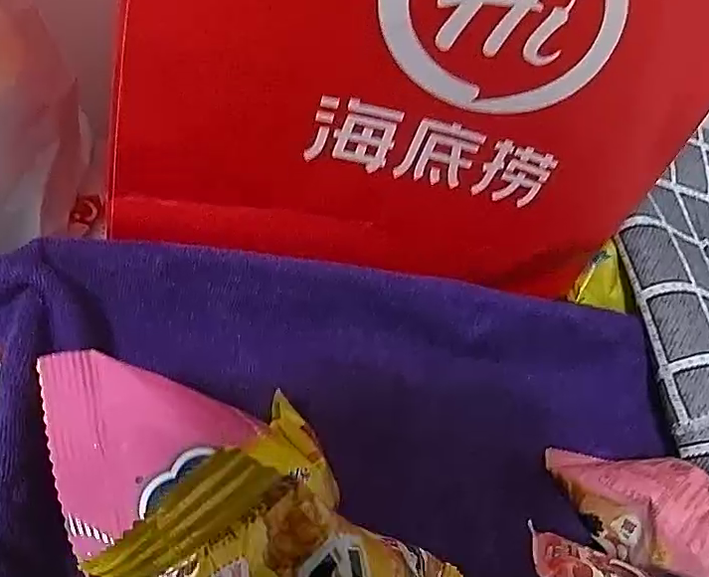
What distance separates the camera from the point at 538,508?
9.21 inches

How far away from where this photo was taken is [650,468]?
22.3 cm

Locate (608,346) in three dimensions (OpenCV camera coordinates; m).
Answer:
(0.128, 0.023, 0.289)

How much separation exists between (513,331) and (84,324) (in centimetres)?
18.1

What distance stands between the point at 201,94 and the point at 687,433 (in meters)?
0.253

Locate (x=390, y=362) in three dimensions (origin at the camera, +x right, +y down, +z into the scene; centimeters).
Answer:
(1.5, 3.1, 25.3)

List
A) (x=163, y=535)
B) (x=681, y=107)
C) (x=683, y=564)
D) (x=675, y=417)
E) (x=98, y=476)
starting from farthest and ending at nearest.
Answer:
(x=675, y=417), (x=681, y=107), (x=683, y=564), (x=98, y=476), (x=163, y=535)

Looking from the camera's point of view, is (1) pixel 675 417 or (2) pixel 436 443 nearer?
(2) pixel 436 443

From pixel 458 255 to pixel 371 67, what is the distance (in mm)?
99

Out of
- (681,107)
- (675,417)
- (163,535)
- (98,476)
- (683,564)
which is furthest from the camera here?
(675,417)

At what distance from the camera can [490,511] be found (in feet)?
0.739

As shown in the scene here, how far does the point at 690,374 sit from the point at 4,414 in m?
0.289

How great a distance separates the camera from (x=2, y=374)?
0.164 m

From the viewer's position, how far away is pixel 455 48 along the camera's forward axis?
0.615ft

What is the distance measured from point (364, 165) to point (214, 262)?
0.215ft

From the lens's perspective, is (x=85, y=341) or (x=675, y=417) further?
(x=675, y=417)

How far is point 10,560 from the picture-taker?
12.8cm

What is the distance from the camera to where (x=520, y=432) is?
0.843ft

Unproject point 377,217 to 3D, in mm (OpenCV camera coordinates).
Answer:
(9, -28, 240)

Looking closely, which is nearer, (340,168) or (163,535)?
(163,535)

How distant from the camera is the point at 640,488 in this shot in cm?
21.3

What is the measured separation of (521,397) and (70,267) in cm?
19.8

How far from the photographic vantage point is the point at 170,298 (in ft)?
0.718
